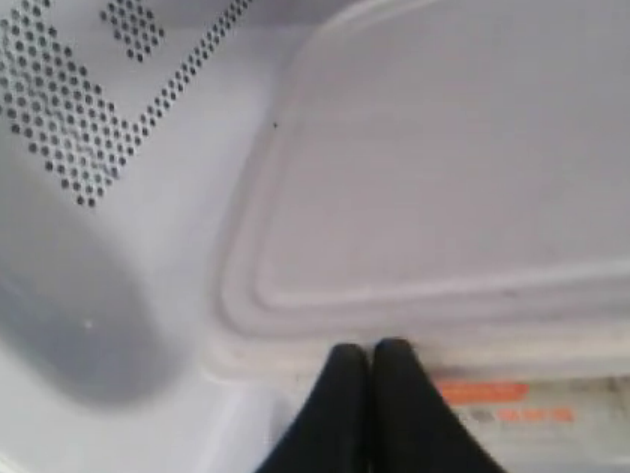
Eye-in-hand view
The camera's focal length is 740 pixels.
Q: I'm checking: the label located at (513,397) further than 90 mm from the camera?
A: yes
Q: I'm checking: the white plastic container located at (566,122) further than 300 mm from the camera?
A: no
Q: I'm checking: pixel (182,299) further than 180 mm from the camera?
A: yes
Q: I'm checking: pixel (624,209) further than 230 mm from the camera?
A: no
